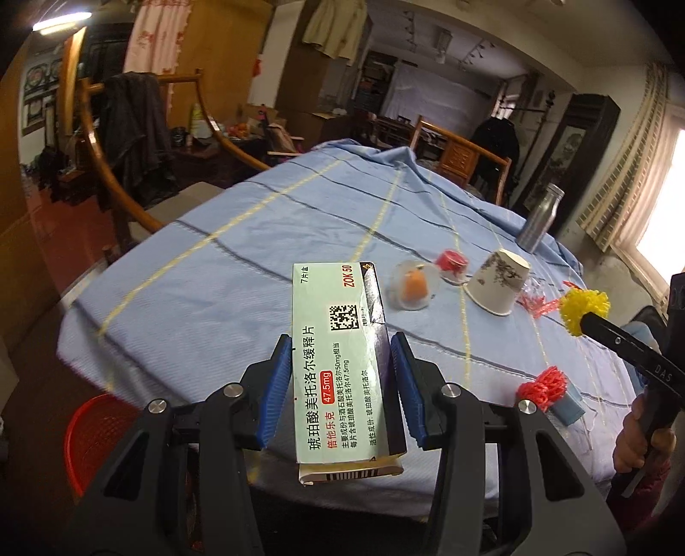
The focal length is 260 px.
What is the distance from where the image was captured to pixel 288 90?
1.989m

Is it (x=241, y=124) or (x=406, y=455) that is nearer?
(x=406, y=455)

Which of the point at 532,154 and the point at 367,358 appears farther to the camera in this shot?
the point at 532,154

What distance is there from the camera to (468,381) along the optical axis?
22.6cm

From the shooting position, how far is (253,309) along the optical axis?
22.1 centimetres

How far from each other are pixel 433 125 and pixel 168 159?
120.6 cm

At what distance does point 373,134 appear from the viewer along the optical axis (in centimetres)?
329.9

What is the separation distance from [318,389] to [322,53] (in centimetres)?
258.1

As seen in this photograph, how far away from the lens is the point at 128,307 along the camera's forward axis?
0.546 feet

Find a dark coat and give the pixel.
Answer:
[132, 128]

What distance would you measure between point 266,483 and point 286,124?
2587mm

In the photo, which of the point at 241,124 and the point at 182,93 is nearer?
the point at 182,93

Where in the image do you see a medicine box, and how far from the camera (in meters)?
[342, 355], 0.107 meters

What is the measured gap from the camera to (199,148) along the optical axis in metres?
1.453

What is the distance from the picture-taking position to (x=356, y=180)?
570mm

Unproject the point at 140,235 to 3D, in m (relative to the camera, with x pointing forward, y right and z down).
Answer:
(0.594, -0.591, -0.112)

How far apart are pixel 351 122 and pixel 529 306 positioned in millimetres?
3259

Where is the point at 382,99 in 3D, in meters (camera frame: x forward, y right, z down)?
(4.436, 0.778, -3.528)

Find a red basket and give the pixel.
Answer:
(96, 440)

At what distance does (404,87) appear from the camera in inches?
162.31

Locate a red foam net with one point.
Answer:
[543,387]
